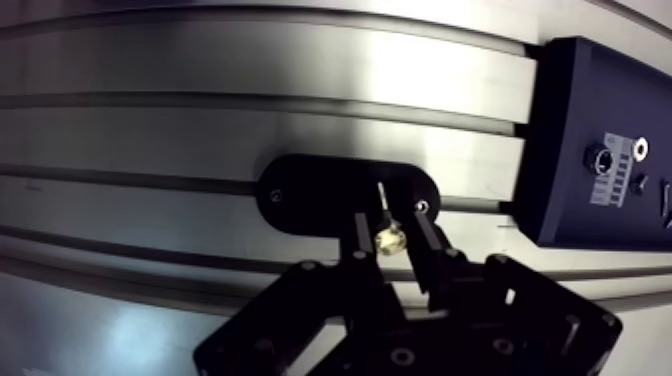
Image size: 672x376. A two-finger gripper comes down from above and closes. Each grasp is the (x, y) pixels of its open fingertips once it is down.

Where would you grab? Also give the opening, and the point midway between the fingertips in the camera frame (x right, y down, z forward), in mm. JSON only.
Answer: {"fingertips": [[630, 170], [645, 193]], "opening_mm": 30, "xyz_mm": [232, -7, 210]}

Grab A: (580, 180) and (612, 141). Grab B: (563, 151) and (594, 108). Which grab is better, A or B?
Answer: A

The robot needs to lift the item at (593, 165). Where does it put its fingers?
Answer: [[587, 190], [602, 126]]

